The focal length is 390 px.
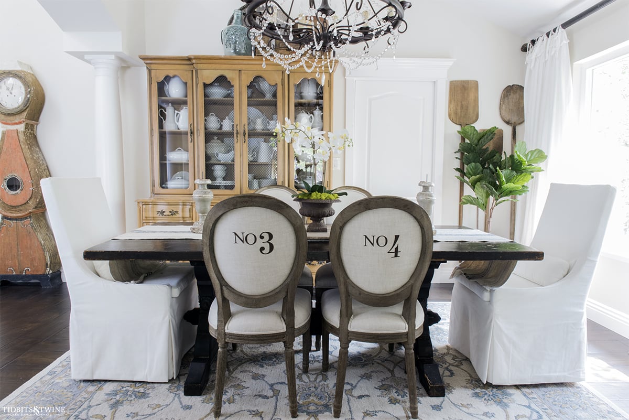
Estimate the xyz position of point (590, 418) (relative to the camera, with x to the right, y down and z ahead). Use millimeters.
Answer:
(1194, 903, 1709)

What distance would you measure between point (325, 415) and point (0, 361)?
186 cm

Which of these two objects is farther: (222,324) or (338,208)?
(338,208)

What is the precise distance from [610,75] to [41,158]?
4.88m

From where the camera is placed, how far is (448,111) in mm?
3871

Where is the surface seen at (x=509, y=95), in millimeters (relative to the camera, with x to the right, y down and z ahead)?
(1908, -1122, 3859)

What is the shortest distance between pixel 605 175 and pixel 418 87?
171cm

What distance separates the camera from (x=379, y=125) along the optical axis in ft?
12.5

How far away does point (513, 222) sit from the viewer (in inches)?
155

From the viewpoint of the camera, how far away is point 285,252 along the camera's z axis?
1618mm

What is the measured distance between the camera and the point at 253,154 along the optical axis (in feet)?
12.0

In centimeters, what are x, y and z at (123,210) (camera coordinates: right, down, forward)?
(-180, 0, 374)

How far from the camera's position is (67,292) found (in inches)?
138

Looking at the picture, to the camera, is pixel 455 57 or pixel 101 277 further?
pixel 455 57

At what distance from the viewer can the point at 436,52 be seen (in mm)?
3846

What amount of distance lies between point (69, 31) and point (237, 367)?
3.09 metres

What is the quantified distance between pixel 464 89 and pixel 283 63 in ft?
7.41

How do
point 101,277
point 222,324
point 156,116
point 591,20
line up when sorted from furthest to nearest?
point 156,116 → point 591,20 → point 101,277 → point 222,324

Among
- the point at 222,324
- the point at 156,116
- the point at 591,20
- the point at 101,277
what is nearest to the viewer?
the point at 222,324

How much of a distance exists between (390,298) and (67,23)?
135 inches

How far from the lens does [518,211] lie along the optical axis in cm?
373

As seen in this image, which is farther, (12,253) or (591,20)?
(12,253)

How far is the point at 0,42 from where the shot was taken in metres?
3.72
